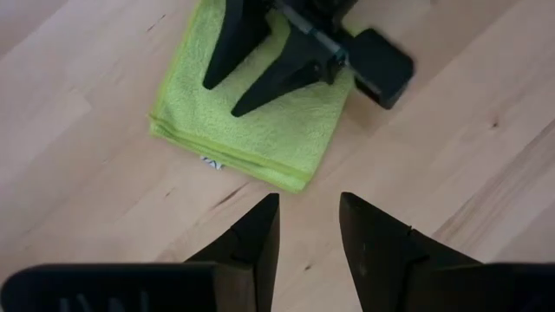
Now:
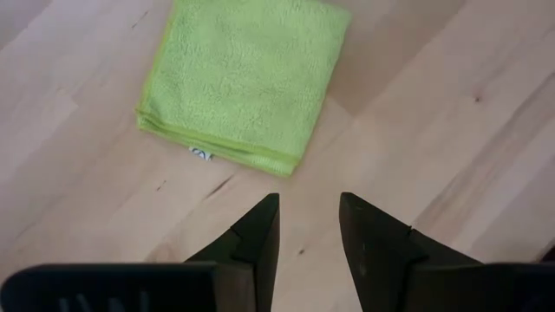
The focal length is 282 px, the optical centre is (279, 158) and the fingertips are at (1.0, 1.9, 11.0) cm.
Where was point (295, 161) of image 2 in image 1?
[307, 177]
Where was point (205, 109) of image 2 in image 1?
[218, 119]
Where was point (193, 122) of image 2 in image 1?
[207, 131]
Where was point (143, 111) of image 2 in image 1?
[157, 117]
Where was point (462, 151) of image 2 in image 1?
[476, 176]
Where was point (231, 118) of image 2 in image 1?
[244, 129]
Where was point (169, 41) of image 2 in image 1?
[186, 46]
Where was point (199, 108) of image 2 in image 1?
[213, 117]
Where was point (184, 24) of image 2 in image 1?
[202, 30]
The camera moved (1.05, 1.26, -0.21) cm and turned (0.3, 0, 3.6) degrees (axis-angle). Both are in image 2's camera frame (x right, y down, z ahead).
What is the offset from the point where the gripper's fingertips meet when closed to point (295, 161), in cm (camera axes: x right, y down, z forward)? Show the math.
Same point in image 1: (307, 177)
Lens distortion: small
Without the rotation = (307, 177) rotated by (-0.3, 0, -3.6) degrees = (308, 177)
Parallax in y = 177 − 161 = 16 px
Pixels from centre = 177 − 158 = 19 px
Depth = (focal length × move down − pixels from centre × move ahead) ÷ parallax = (282 × 1.26 − 19 × (-0.21)) ÷ 16 = (355.32 − (-3.99)) ÷ 16 = 359.31 ÷ 16 = 22.5 cm
Right of the camera = (x − centre x) × depth ÷ focal length = (295 − 279) × 22.5 ÷ 282 = 1.3 cm
Down from the camera = (y − centre y) × depth ÷ focal length = (161 − 158) × 22.5 ÷ 282 = 0.2 cm
From the fingertips = (right, down, depth) − fingertips = (1.3, 0.2, 22.5) − (1.0, 1.9, 11.0) = (0.3, -1.7, 11.5) cm
If I closed now, would that point be between the fingertips? no
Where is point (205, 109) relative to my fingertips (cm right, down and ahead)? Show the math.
Same point in image 1: (218, 119)
Lens distortion: small
Without the rotation = (218, 119) rotated by (-0.3, 0, -3.6) degrees = (216, 124)
Parallax in y = 124 − 109 = 15 px
Pixels from centre = 124 − 158 = -34 px
Depth = (focal length × move down − pixels from centre × move ahead) ÷ parallax = (282 × 1.26 − (-34) × (-0.21)) ÷ 15 = (355.32 − 7.14) ÷ 15 = 348.18 ÷ 15 = 23.2 cm
Right of the camera = (x − centre x) × depth ÷ focal length = (205 − 279) × 23.2 ÷ 282 = -6.1 cm
Down from the camera = (y − centre y) × depth ÷ focal length = (109 − 158) × 23.2 ÷ 282 = -4.0 cm
From the fingertips = (right, down, depth) − fingertips = (-6.1, -4.0, 23.2) − (1.0, 1.9, 11.0) = (-7.1, -5.9, 12.2) cm
If I closed now, would that point be between the fingertips? no
